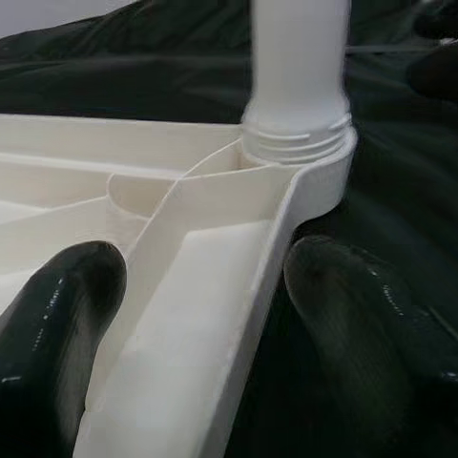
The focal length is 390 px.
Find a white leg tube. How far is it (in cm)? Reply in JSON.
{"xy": [297, 114], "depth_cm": 17.0}
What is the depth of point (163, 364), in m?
0.129
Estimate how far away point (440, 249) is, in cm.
15.7
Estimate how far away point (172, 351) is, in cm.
13.3
